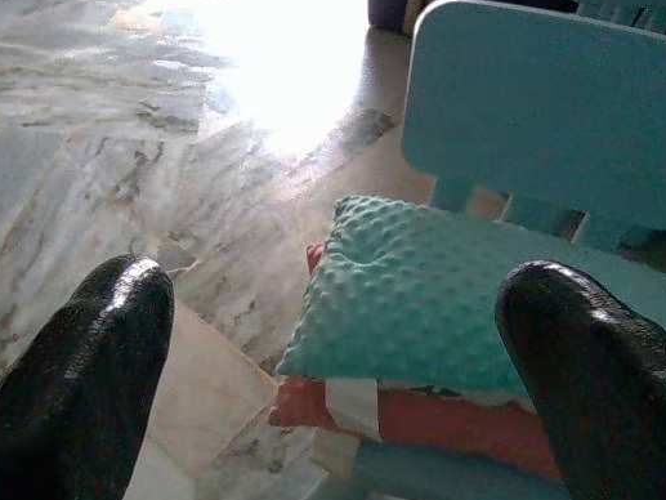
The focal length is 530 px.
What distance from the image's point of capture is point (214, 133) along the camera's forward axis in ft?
4.64

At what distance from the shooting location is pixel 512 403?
1.641 feet

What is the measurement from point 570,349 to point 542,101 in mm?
539

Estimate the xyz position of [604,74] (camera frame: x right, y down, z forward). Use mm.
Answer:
(271, -176, 540)

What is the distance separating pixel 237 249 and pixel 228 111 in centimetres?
54.2

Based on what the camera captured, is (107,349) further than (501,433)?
No

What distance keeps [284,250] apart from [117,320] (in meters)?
1.08

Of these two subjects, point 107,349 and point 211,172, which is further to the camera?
point 211,172

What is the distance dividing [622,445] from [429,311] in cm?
42.1

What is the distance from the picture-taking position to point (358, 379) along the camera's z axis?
0.48 metres

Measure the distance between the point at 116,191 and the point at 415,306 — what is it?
0.94 metres

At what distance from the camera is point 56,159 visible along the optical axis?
125.5 cm

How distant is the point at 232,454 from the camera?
2.755 feet

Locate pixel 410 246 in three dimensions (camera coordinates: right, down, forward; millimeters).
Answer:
(78, -3, 542)

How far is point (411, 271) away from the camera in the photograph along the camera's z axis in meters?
0.52

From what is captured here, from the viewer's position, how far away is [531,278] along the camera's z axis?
100 millimetres

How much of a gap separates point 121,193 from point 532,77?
95.8 cm

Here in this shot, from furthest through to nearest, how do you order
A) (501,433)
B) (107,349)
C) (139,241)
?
1. (139,241)
2. (501,433)
3. (107,349)

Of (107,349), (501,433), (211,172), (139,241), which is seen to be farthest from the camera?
(211,172)

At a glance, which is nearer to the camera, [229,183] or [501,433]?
[501,433]

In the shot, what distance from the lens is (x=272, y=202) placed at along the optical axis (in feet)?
4.11

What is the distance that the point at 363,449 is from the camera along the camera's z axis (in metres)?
0.55

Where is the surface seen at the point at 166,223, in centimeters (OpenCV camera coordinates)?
(-37.2, -5.8, 115.9)
